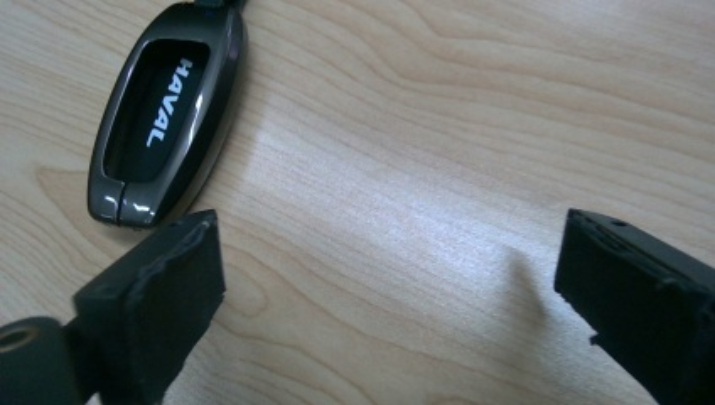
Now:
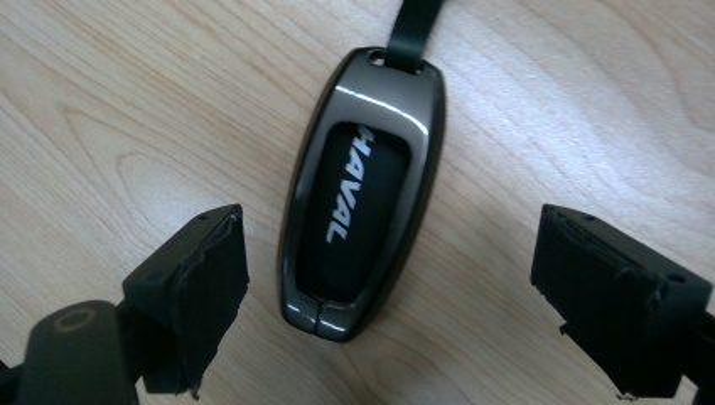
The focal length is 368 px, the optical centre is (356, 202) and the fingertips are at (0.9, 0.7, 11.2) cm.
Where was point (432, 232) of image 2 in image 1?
[250, 137]
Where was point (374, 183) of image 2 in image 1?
[187, 90]
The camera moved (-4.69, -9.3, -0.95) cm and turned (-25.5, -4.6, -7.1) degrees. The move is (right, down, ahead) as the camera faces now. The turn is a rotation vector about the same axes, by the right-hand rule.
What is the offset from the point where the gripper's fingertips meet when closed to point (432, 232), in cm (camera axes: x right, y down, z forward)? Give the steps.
Same point in image 1: (250, 137)
Lens distortion: small
Corrected for the turn = (250, 137) rotated by (25.5, 4.6, 7.1) degrees = (285, -71)
Shift in y = -71 − 232 = -303 px
Pixels from centre = -71 − 202 = -273 px
Depth = (focal length × move down − pixels from centre × move ahead) / shift = (368 × (-9.3) − (-273) × (-0.95)) / (-303) = (-3422.4 − 259.35) / (-303) = -3681.75 / (-303) = 12.2 cm
Right of the camera = (x − centre x) × depth / focal length = (432 − 356) × 12.2 / 368 = 2.5 cm
Down from the camera = (y − centre y) × depth / focal length = (232 − 202) × 12.2 / 368 = 1.0 cm
From the fingertips = (right, down, depth) − fingertips = (2.5, 1.0, 12.2) − (0.9, 0.7, 11.2) = (1.6, 0.3, 1.0) cm
Would closing now pinch that exact spot? maybe
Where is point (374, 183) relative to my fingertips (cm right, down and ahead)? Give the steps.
Same point in image 1: (187, 90)
Lens distortion: small
Corrected for the turn = (187, 90) rotated by (25.5, 4.6, 7.1) degrees = (208, -151)
Shift in y = -151 − 183 = -334 px
Pixels from centre = -151 − 202 = -353 px
Depth = (focal length × move down − pixels from centre × move ahead) / shift = (368 × (-9.3) − (-353) × (-0.95)) / (-334) = (-3422.4 − 335.35) / (-334) = -3757.75 / (-334) = 11.3 cm
Right of the camera = (x − centre x) × depth / focal length = (374 − 356) × 11.3 / 368 = 0.6 cm
Down from the camera = (y − centre y) × depth / focal length = (183 − 202) × 11.3 / 368 = -0.6 cm
From the fingertips = (right, down, depth) − fingertips = (0.6, -0.6, 11.3) − (0.9, 0.7, 11.2) = (-0.3, -1.3, 0.1) cm
Would closing now pinch that exact spot? maybe
